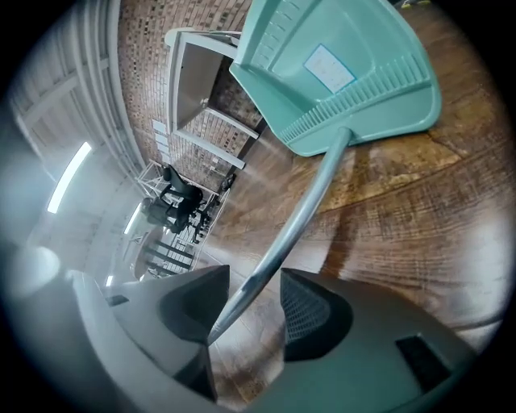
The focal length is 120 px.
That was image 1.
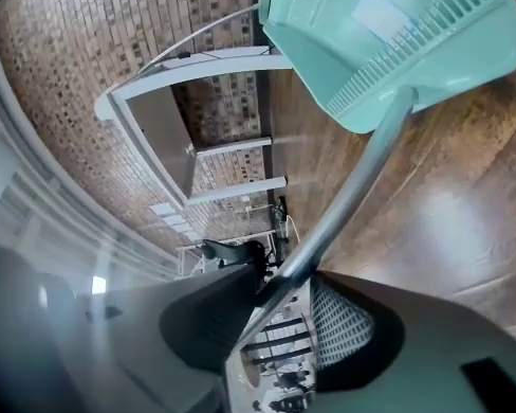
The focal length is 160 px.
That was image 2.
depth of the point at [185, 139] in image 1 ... 5.1 ft
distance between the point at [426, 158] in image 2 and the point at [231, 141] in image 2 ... 4.5 ft
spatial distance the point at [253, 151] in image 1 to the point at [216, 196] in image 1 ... 6.8 ft
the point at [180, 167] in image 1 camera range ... 7.5 ft
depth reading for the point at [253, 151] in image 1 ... 3.4 ft
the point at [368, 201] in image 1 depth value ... 0.3 ft
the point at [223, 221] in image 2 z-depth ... 7.8 ft
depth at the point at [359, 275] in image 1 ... 0.2 ft
